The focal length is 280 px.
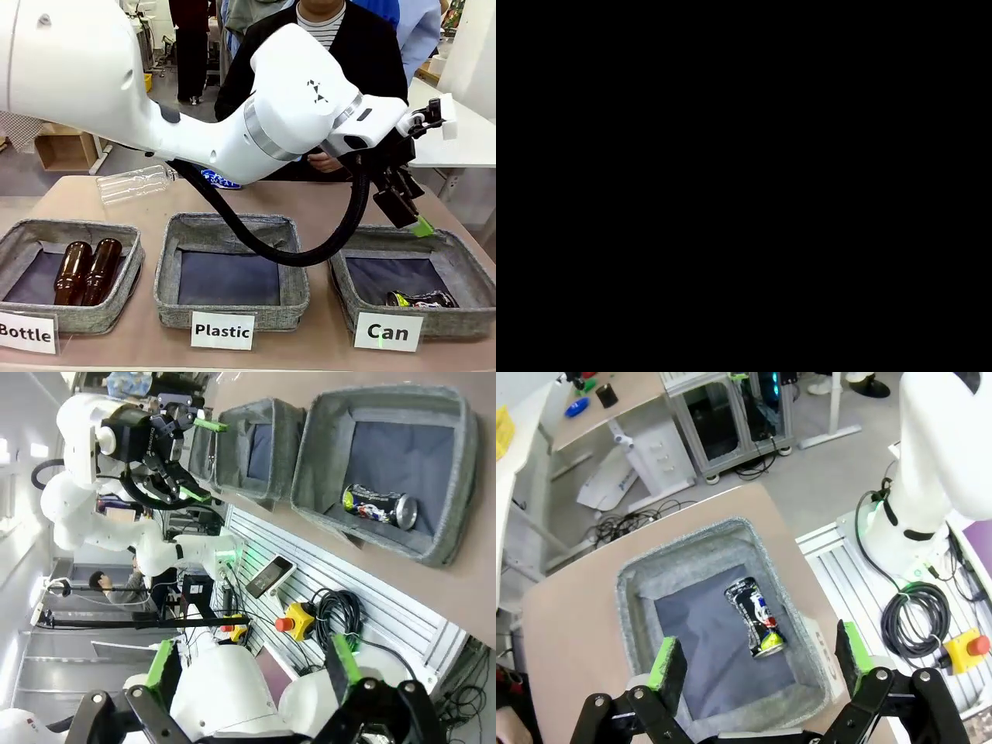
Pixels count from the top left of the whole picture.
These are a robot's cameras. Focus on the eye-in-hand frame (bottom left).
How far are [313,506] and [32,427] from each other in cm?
419.1

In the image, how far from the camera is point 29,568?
344.7cm

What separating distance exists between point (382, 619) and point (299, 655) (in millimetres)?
305

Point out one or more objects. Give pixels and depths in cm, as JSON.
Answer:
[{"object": "can", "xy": [380, 503], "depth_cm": 36.2}]

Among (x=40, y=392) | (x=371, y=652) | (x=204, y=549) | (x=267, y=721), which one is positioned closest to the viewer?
(x=267, y=721)

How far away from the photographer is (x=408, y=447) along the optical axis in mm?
350

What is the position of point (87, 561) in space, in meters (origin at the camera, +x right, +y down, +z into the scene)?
(-3.569, -0.063, 5.500)

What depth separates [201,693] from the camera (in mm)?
341

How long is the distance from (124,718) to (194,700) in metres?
0.278

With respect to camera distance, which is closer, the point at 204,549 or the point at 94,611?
the point at 204,549

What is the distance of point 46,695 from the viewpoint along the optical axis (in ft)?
7.611

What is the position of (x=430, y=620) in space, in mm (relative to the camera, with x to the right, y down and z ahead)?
(348, 107, 443)

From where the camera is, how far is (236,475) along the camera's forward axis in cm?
80.0

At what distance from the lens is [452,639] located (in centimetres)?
39.5

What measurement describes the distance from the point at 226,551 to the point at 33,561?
4.239 m

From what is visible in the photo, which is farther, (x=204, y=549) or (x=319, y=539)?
(x=204, y=549)

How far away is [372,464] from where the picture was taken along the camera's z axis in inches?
16.41

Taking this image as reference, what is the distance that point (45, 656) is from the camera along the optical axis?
2.792 meters
